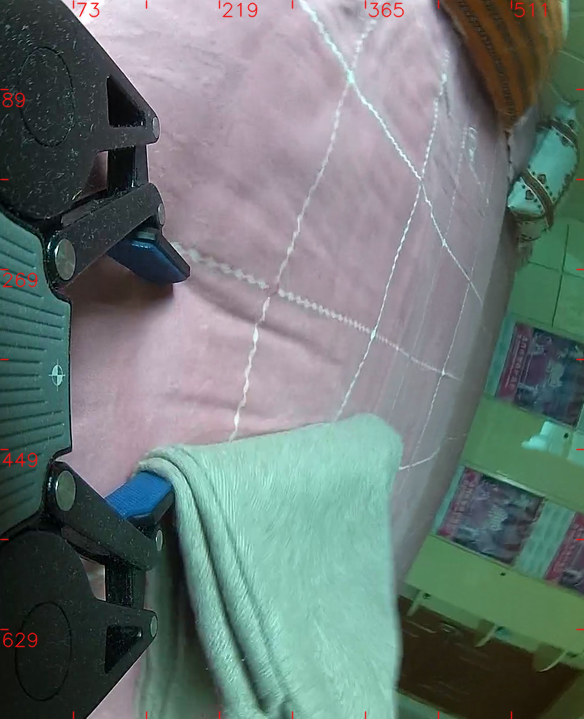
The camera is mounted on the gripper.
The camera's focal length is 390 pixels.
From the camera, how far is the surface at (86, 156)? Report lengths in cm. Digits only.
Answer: 6.0
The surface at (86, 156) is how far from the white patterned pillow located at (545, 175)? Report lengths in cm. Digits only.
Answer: 103.5
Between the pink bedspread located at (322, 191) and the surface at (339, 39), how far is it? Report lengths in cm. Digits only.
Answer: 11.5
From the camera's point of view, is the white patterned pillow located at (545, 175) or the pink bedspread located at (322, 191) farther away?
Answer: white patterned pillow
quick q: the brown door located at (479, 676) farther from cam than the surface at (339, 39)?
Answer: Yes.
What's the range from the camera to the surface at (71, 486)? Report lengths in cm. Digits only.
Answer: 6.1
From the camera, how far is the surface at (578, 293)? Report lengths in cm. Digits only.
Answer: 153.5
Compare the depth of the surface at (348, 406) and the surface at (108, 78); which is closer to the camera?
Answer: surface at (108, 78)
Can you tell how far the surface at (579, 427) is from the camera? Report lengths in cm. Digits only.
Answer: 148.2
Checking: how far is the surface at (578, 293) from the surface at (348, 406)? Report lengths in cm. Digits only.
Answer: 181.8
